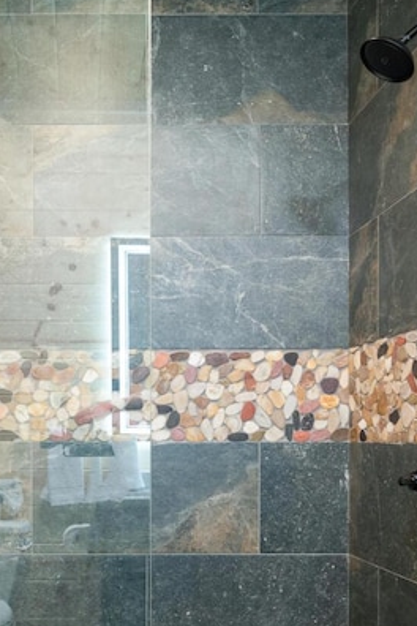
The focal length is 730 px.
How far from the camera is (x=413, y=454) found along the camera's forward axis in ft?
6.16

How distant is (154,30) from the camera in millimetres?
2406

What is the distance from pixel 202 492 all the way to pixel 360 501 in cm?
46

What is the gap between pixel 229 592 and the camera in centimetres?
214

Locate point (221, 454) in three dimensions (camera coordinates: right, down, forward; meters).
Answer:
(0.04, 0.44, 2.21)

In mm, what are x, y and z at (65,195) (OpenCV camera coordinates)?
(-250, -196, 1269)

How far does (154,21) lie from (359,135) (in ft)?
2.36

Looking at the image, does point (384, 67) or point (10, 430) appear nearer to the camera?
point (10, 430)

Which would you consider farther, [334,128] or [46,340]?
[334,128]

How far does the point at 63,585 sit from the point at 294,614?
120 cm

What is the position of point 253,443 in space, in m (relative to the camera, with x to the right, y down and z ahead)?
(0.13, 0.41, 2.23)

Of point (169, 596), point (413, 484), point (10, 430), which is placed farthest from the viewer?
point (169, 596)

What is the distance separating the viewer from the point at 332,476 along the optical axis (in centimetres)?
226

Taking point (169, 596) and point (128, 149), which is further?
point (169, 596)

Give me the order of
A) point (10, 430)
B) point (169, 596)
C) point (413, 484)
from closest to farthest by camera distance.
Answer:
point (10, 430) < point (413, 484) < point (169, 596)

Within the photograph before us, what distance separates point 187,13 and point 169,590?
1769 millimetres

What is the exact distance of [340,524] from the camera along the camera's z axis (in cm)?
224

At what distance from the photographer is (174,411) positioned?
222 cm

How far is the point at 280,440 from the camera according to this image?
7.39 ft

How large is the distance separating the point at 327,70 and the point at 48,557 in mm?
1824

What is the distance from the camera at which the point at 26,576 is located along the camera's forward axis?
1170mm

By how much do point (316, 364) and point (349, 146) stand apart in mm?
674

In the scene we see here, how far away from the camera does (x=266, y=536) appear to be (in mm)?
2189
